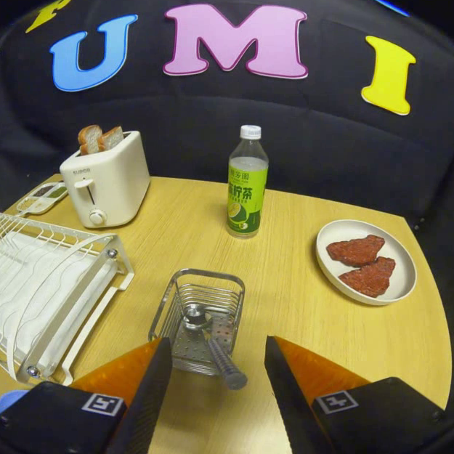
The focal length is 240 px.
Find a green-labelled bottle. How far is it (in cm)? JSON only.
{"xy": [247, 184], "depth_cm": 33.0}
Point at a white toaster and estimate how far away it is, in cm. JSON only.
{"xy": [107, 181], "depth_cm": 35.4}
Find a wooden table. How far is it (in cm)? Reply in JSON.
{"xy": [288, 304], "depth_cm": 29.7}
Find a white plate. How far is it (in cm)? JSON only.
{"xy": [400, 258], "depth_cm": 34.1}
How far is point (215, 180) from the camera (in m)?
0.657
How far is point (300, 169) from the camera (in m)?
0.590
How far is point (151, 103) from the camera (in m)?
0.497
